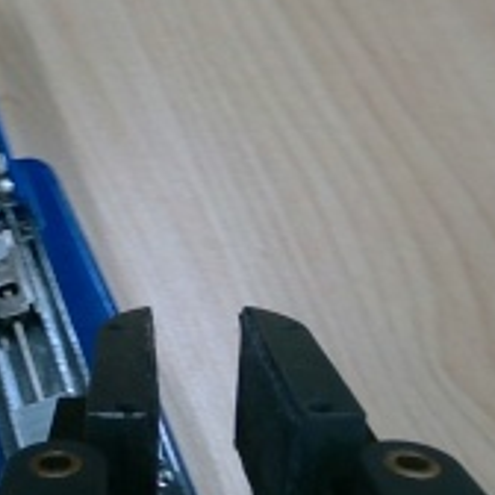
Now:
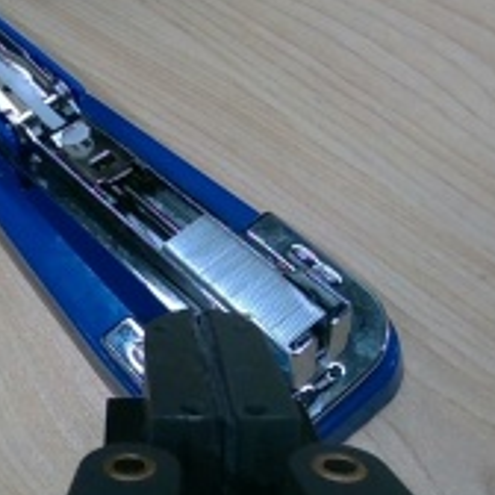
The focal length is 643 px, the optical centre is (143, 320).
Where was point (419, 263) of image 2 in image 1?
hidden
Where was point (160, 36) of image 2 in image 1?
[153, 114]
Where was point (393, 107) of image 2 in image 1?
[324, 290]
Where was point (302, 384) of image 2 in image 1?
out of view
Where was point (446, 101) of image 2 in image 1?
[374, 304]
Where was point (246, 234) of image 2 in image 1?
hidden
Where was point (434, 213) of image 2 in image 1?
hidden
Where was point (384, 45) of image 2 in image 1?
[351, 215]
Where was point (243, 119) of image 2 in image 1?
[186, 245]
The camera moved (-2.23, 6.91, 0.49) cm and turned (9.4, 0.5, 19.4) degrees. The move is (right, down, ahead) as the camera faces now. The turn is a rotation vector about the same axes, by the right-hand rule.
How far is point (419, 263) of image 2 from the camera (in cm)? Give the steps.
In image 1: hidden, so can't triangulate
Estimated depth ≈ 16.4 cm
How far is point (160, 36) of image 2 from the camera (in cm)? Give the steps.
In image 1: (153, 114)
Lens distortion: small
With the camera's turn undone = (153, 114) rotated by (-9.4, -0.5, -19.4) degrees = (98, 232)
Shift in y = 232 − 36 = 196 px
Pixels from centre = 232 − 320 = -88 px
Depth = (focal length × move down − pixels from centre × move ahead) ÷ shift = (643 × 6.91 − (-88) × 0.49) ÷ 196 = (4443.13 − (-43.12)) ÷ 196 = 4486.25 ÷ 196 = 22.9 cm
